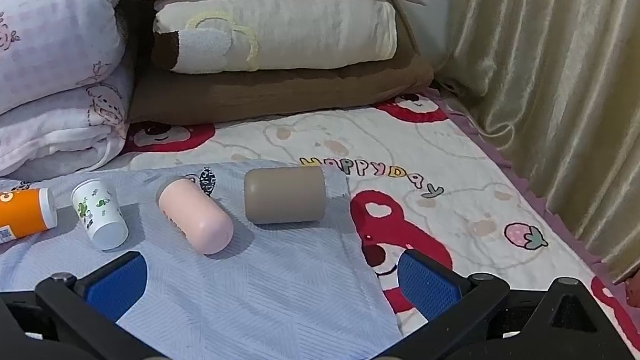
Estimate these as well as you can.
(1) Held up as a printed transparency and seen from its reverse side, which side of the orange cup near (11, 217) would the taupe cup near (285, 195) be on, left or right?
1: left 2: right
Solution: 1
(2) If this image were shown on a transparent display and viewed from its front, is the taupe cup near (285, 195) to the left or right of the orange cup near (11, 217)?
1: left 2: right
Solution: 2
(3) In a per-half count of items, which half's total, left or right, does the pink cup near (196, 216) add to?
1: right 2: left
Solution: 2
